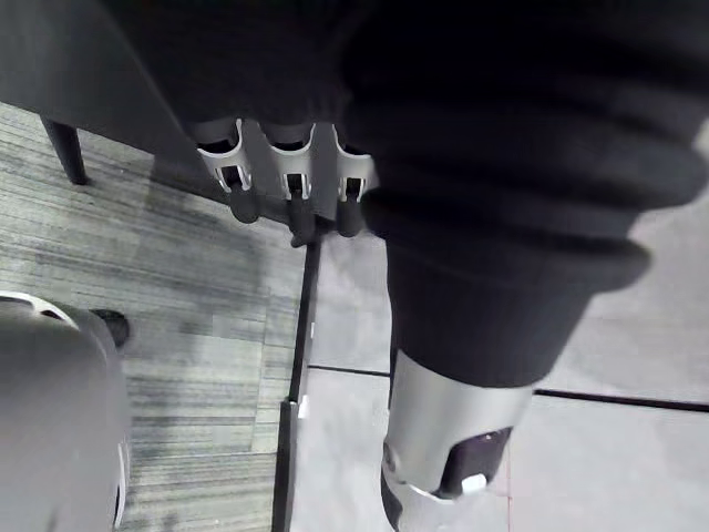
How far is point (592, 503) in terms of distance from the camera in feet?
0.931

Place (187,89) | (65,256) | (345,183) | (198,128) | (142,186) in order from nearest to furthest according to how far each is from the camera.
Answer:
1. (187,89)
2. (198,128)
3. (345,183)
4. (65,256)
5. (142,186)

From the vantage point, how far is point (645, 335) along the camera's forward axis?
0.277 metres

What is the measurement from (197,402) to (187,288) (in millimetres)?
209

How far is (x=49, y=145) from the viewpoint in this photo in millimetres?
531

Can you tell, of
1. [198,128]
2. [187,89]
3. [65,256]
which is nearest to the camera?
[187,89]

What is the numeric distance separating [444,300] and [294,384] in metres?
0.719

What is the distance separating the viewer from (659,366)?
0.872ft

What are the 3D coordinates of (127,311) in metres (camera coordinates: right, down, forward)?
(-0.397, 0.062, 0.563)

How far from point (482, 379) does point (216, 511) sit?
73.6 cm

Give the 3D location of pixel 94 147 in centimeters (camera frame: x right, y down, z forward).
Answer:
(-45.6, -21.6, 56.5)

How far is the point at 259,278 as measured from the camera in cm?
70.6

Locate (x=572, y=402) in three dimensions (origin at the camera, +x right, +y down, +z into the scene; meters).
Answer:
(0.196, 0.120, 0.312)

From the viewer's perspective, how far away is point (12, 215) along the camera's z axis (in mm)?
494

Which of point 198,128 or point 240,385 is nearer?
point 198,128

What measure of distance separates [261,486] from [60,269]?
1.713ft

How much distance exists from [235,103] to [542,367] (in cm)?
9.0

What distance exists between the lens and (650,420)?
10.38 inches

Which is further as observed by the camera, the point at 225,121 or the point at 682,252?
the point at 682,252

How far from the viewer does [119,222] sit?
573mm

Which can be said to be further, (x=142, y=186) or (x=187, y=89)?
(x=142, y=186)

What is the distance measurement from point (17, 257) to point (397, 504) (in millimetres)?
667

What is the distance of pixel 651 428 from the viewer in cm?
26.2
